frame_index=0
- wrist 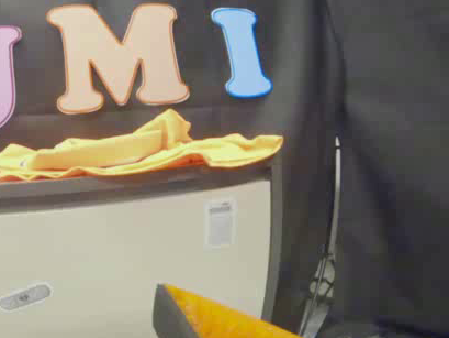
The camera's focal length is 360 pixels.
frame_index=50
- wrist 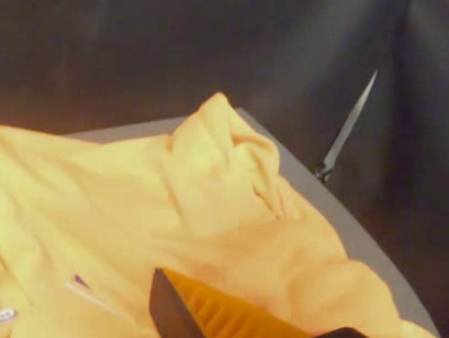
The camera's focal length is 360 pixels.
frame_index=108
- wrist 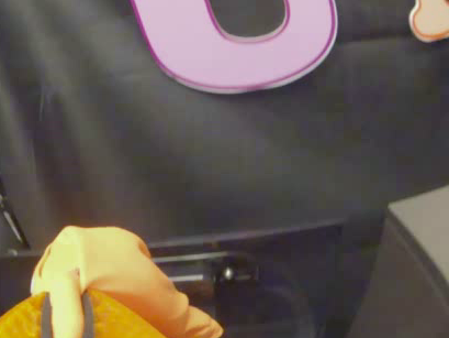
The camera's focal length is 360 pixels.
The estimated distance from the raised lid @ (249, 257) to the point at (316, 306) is 0.11 metres.
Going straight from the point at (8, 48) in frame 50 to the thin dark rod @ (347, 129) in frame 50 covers 0.90 metres.
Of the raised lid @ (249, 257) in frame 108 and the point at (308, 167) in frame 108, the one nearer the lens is the raised lid @ (249, 257) in frame 108.
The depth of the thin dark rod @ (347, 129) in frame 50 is 1.00 metres.
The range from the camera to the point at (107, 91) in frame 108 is 0.49 metres.
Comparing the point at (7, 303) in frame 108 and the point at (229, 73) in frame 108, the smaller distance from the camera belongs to the point at (7, 303) in frame 108.
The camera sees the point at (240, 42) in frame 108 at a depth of 0.46 metres.
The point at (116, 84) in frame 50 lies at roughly 0.49 metres from the camera.
